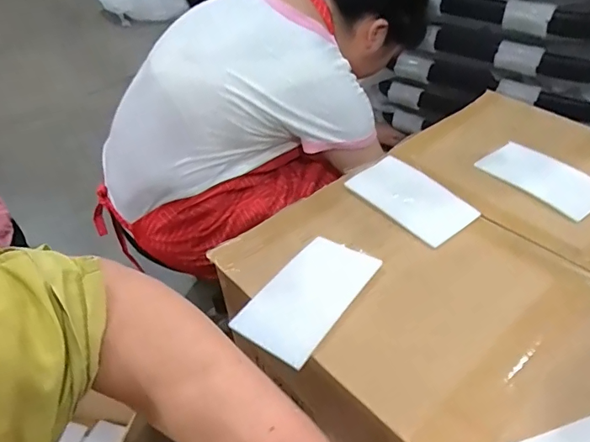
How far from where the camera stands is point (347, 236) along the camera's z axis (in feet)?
1.72

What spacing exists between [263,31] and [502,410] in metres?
0.64

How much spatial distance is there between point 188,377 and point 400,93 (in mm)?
1078

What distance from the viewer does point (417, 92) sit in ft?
3.81

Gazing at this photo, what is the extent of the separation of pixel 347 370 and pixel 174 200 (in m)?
0.50

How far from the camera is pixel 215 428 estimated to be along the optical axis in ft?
0.77

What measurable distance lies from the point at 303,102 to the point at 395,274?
38.8 centimetres

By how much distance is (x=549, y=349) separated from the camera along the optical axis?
392mm

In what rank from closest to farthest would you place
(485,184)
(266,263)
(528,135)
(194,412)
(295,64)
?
(194,412)
(266,263)
(485,184)
(528,135)
(295,64)

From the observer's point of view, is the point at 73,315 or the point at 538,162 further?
the point at 538,162

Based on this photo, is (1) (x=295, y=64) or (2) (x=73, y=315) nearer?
(2) (x=73, y=315)

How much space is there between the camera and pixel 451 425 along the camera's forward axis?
0.35 metres

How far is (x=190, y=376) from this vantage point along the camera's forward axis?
0.24m

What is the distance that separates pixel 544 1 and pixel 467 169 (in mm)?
471

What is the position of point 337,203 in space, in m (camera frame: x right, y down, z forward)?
(0.050, -0.020, 0.556)

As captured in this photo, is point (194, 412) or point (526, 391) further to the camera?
point (526, 391)

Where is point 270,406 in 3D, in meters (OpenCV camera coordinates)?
(-0.012, 0.094, 0.235)

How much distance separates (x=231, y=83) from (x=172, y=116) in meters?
0.17

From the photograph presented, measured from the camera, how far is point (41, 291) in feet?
0.80

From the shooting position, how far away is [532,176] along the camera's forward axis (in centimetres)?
56.9

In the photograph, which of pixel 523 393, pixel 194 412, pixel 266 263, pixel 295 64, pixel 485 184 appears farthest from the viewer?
pixel 295 64

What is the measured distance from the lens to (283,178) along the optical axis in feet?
3.00

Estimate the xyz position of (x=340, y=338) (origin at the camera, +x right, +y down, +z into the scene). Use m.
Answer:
(0.040, 0.103, 0.410)
